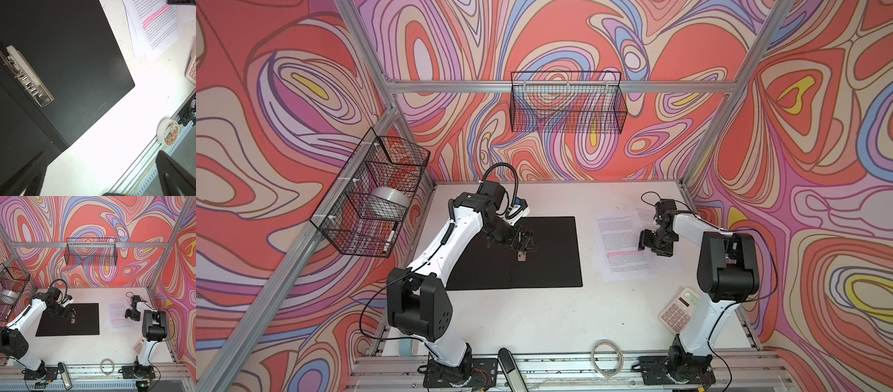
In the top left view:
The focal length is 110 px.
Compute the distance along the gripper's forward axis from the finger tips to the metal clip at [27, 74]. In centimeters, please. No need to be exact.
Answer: Approx. 12 centimeters.
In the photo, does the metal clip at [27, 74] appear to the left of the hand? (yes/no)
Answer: Yes
